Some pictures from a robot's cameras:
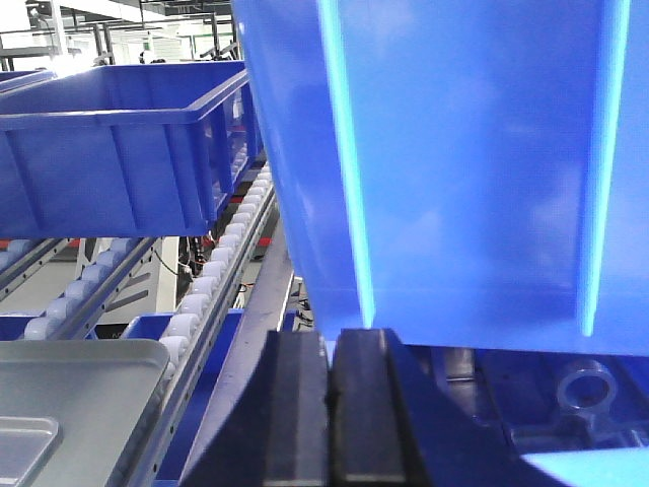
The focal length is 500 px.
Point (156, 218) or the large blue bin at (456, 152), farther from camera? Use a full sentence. Comparing how far point (156, 218) and the large blue bin at (456, 152) are from the camera, the farther is point (156, 218).
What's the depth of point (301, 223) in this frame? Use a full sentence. The camera's distance to point (301, 223) comes out to 20.6 cm.
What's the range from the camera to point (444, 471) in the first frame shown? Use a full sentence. The picture puts point (444, 471) in the first frame shown at a depth of 6.5 cm.
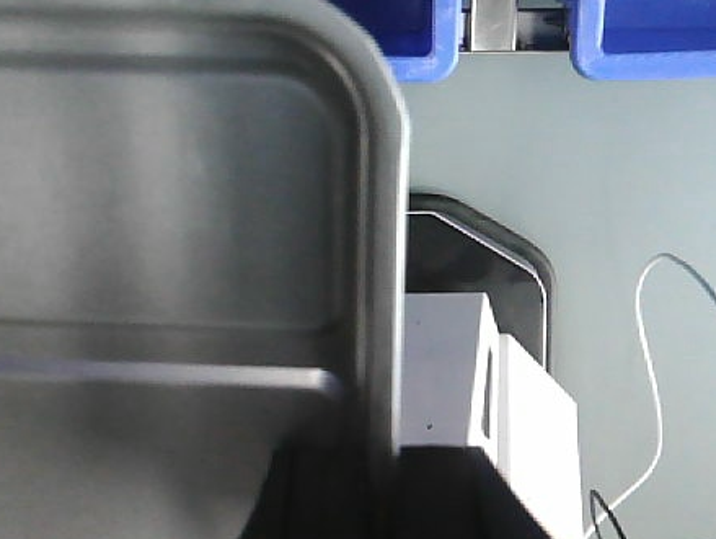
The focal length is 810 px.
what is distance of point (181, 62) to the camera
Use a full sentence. From the look of it, point (181, 62) is 11.3 cm from the camera.
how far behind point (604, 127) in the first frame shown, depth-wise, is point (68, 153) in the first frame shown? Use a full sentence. Taking point (604, 127) in the first frame shown as the reference, point (68, 153) in the first frame shown is farther away by 44.7 cm.
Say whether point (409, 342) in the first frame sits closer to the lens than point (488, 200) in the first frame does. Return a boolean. false
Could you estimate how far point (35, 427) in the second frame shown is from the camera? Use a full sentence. Measured from the camera, point (35, 427) in the second frame shown is 13.4 cm away.
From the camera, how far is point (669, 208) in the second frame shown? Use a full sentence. Along the camera's viewing axis, point (669, 208) in the second frame shown is 94.1 cm out.
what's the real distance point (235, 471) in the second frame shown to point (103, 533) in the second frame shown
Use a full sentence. Taking depth into account, point (235, 471) in the second frame shown and point (103, 533) in the second frame shown are 2.8 cm apart.
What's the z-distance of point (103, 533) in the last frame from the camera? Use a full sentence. The distance between the lens and point (103, 533) in the last frame is 13.8 cm.
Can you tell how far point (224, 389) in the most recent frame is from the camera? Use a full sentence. The distance between the lens and point (224, 389) in the most recent frame is 12.5 cm.
